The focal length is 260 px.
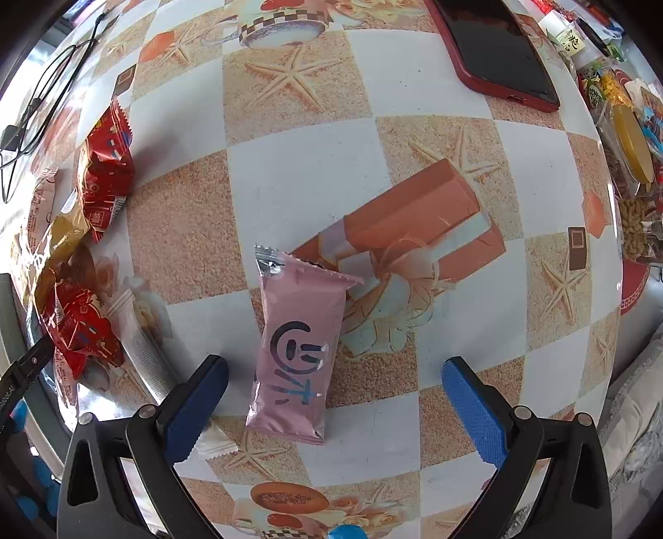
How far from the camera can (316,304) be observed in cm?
8.1

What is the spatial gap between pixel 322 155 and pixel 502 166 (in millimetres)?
87

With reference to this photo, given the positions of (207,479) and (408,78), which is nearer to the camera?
(408,78)

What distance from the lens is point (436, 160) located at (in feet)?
0.310

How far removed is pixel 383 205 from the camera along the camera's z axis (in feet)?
0.304

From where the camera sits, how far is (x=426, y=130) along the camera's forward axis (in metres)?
0.093

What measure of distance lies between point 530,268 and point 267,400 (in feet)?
0.450

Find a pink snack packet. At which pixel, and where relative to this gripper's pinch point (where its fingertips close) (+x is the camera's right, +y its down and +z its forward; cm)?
[298,353], offset (-1.3, -1.3, -4.6)

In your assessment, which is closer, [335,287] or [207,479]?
[335,287]

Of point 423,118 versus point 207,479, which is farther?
point 207,479

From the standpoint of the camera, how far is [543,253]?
0.103m

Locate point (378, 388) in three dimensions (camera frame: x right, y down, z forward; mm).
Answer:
(20, 49, 111)

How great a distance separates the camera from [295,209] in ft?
0.319

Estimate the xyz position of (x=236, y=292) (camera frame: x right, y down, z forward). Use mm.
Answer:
(-41, 4, 102)

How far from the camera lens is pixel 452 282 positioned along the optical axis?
0.101 m

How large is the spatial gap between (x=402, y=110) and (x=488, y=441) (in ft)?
0.435

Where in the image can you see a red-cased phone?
(497, 49)

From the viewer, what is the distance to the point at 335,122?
0.300ft

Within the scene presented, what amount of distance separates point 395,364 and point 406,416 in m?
0.033
